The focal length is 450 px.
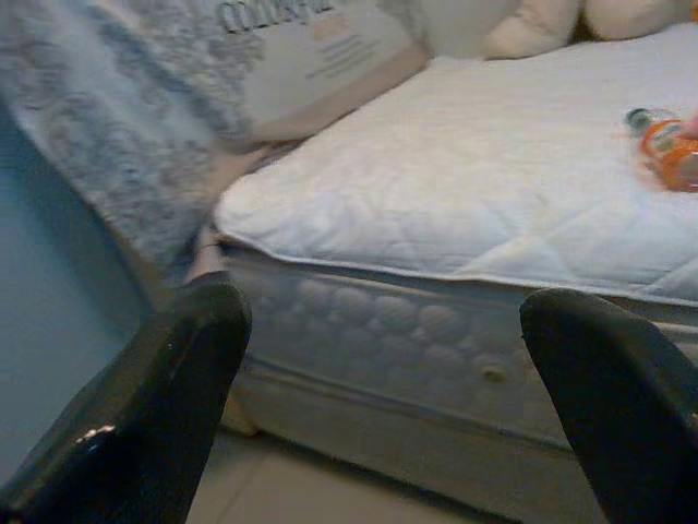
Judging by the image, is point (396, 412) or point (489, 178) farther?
point (396, 412)

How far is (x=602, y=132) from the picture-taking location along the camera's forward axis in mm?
681

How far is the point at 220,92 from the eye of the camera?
2.766ft

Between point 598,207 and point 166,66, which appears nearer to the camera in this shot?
point 598,207

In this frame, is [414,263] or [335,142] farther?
[335,142]

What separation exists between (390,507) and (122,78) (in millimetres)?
878

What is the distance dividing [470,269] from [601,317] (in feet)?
1.557

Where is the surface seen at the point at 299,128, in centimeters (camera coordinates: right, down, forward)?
(-12.1, -28.9, 98.5)

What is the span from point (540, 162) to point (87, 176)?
0.660 metres

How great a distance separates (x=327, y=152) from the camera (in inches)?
34.69

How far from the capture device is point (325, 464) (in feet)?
3.063

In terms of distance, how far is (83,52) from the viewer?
66.4cm

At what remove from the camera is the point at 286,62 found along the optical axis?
989 millimetres

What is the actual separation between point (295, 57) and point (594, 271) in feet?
2.675

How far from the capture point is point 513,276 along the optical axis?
0.512m

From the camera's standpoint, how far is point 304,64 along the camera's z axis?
1033 millimetres

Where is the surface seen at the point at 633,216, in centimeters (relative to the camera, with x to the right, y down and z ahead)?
(30.6, -4.7, 49.0)
